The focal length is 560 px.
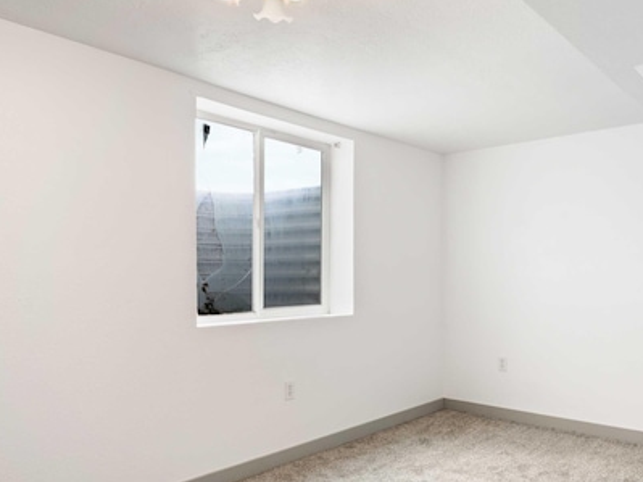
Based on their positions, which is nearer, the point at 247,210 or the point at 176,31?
the point at 176,31

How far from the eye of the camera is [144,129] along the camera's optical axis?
10.4 feet

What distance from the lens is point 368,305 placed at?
444cm

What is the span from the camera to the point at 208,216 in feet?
12.2

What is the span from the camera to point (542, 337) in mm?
4460

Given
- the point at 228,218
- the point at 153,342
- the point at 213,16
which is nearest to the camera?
the point at 213,16

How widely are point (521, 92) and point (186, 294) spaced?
2306mm

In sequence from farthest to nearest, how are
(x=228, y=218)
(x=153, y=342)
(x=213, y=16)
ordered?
1. (x=228, y=218)
2. (x=153, y=342)
3. (x=213, y=16)

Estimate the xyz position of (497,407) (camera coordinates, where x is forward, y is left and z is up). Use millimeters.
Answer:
(4691, -1530, -1449)

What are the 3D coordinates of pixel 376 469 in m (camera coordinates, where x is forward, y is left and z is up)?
(3.50, -0.35, -1.46)

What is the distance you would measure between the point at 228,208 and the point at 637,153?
2994mm

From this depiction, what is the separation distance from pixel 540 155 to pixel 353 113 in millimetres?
1716

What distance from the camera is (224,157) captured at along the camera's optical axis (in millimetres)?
3844

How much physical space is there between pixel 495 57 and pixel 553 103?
3.29 feet

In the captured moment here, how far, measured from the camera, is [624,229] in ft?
13.3

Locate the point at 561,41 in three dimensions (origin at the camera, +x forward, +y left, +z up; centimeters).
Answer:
(258, -113, 94)

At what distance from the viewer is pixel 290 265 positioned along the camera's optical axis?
4.25 meters

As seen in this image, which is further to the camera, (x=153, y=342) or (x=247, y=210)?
(x=247, y=210)

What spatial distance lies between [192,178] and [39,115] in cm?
81

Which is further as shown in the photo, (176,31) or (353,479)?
(353,479)

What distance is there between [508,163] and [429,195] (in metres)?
0.75

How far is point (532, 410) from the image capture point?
447 cm

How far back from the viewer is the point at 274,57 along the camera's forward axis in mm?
2971
